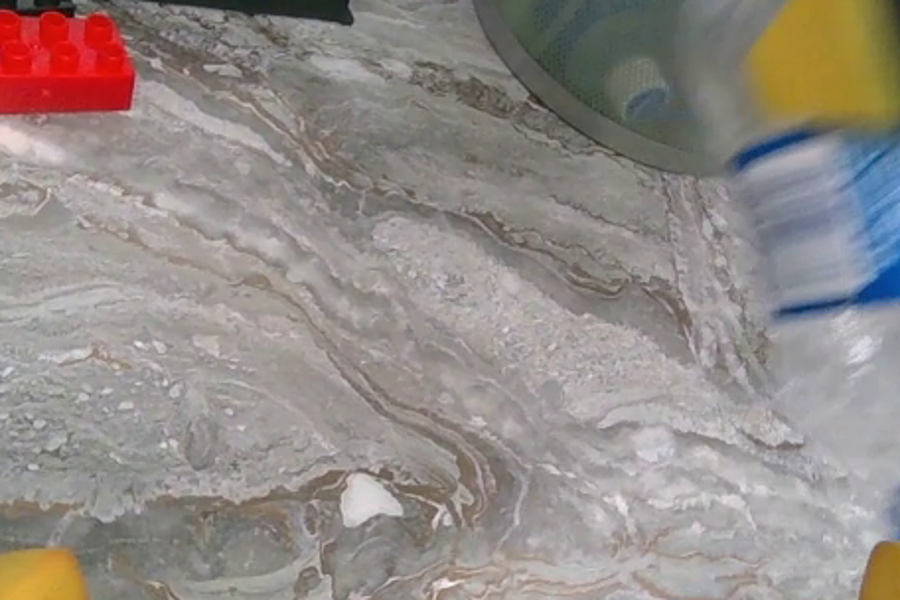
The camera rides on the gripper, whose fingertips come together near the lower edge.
the bottle at (x=863, y=218) distance from fingertips (cm): 11
the small red block distance from fingertips (cm): 27
